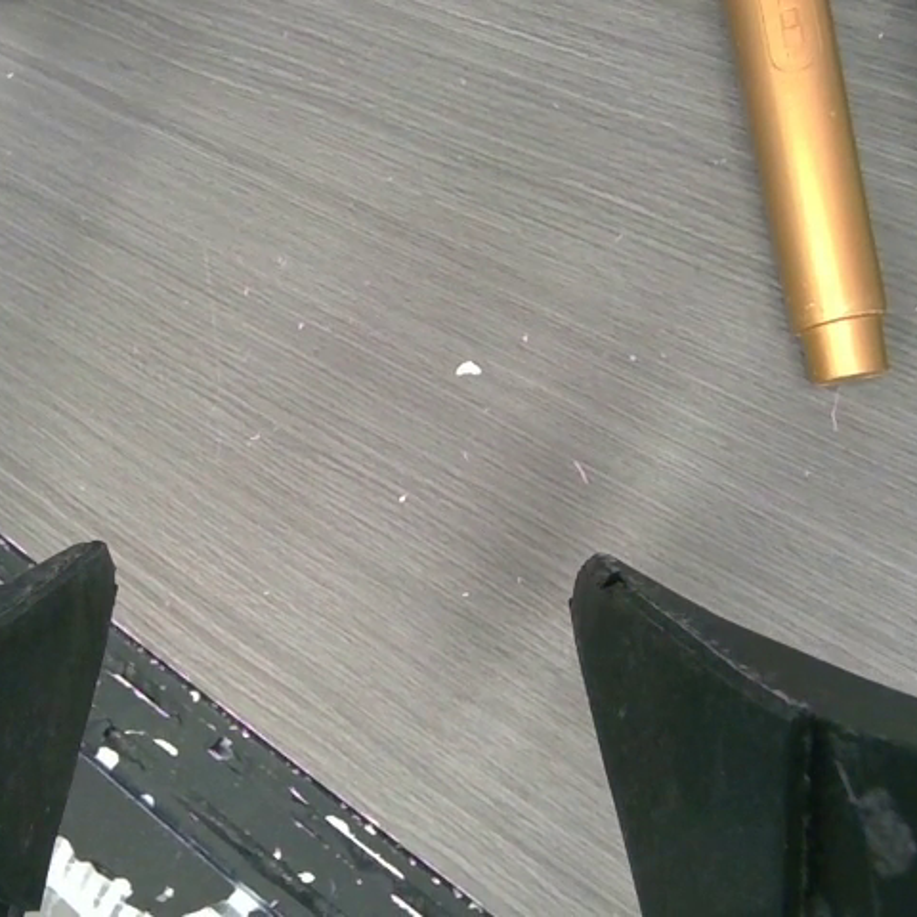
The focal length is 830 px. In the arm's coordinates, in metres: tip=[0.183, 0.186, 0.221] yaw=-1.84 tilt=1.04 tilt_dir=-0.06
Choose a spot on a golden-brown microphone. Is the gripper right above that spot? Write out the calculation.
Golden-brown microphone: pixel (789, 67)
Where the gripper would land: (513, 574)
Error right in the picture ≈ 0.110 m
Error up in the picture ≈ 0.181 m
Picture right, in the arm's axes = (cos(yaw), sin(yaw)) = (cos(-1.84), sin(-1.84)) = (-0.266, -0.964)
Picture up, in the arm's axes = (-sin(yaw), cos(yaw)) = (0.964, -0.266)
Move = error right · picture right + error up · picture up = 0.110 · (-0.266, -0.964) + 0.181 · (0.964, -0.266) = (0.145, -0.154) m
Goal = tip + move = (0.183, 0.186) + (0.145, -0.154) = (0.328, 0.032) m
Distance to move = √(0.145² + (-0.154)²) = 0.212 m
Lined up (within 0.02 m)? 0.212 ≥ 0.02, so no
